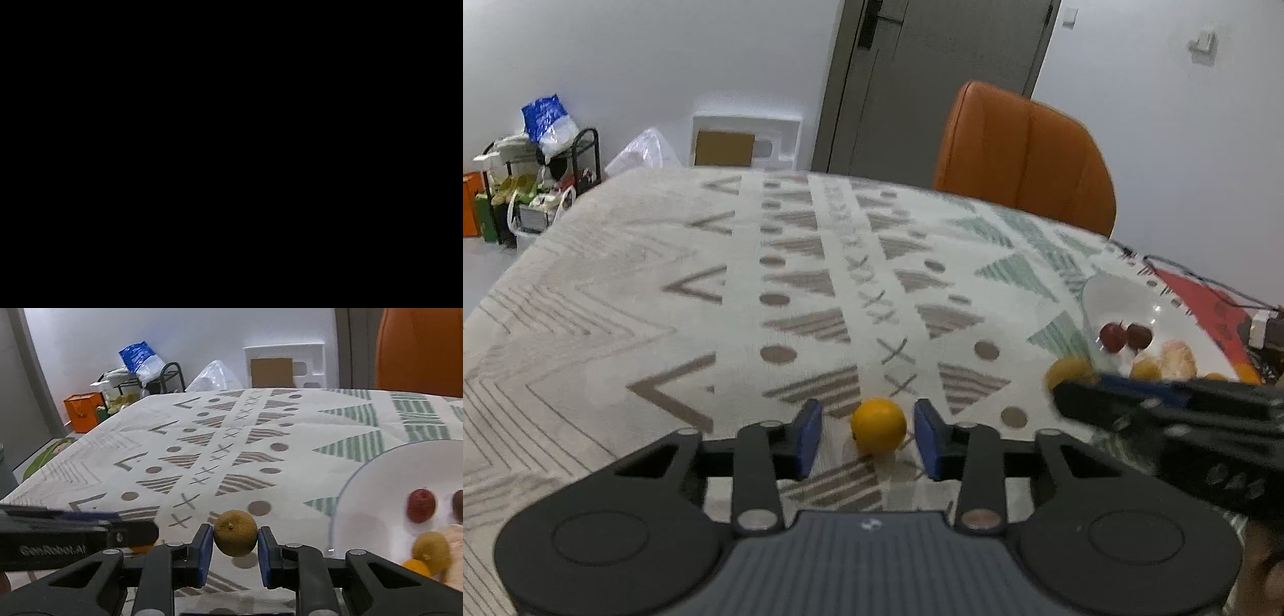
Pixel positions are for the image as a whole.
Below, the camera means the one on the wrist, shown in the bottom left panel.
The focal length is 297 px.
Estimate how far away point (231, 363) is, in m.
1.711
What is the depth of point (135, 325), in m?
1.775
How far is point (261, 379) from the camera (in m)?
1.636
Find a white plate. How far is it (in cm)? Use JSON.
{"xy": [380, 469], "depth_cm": 19.8}
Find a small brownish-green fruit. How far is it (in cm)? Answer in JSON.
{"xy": [235, 533], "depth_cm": 12.8}
